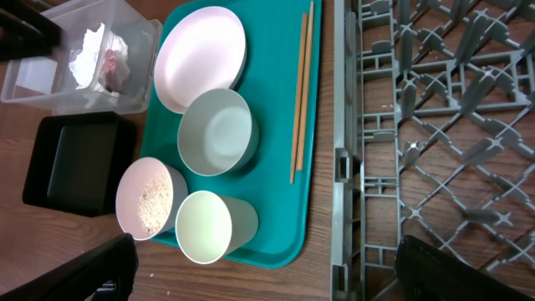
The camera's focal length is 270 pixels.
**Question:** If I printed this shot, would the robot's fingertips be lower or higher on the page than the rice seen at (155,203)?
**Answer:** lower

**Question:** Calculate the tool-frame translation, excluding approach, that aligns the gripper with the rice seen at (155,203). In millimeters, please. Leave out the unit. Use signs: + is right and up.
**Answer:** [-178, -187]

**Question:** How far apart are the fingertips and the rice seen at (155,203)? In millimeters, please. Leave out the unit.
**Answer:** 383

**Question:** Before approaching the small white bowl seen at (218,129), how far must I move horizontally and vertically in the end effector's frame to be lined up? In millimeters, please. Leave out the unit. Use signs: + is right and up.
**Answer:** [-72, -72]

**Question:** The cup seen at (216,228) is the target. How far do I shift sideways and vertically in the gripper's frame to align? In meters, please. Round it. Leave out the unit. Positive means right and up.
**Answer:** [-0.06, -0.14]

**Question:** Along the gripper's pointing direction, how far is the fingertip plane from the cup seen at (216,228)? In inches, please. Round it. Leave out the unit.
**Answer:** 7

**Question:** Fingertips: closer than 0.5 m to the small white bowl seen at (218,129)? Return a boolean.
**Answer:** true

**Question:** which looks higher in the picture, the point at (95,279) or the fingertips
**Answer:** the fingertips

